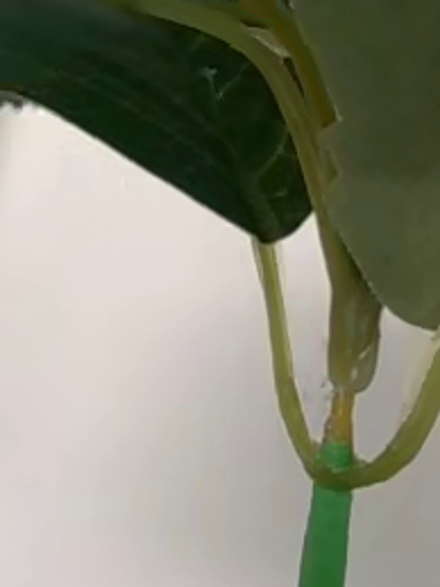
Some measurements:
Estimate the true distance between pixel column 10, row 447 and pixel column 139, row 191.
Close to 9 cm.
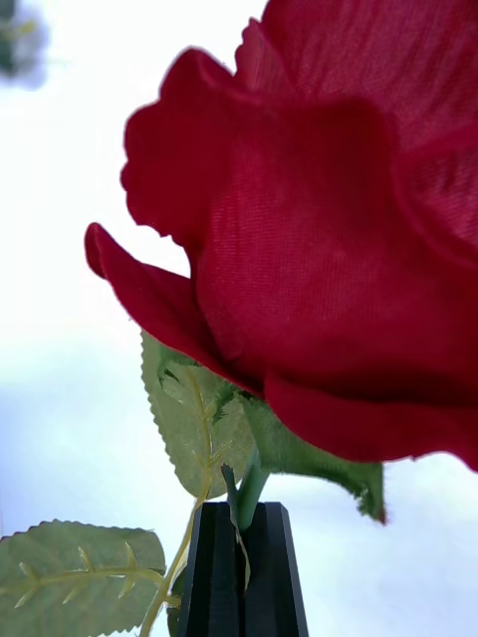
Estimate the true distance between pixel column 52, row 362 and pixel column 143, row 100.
Close to 19 cm.
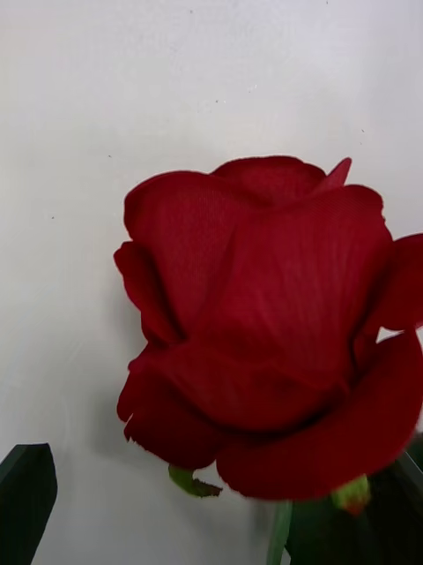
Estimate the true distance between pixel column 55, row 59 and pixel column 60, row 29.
Close to 1 cm.
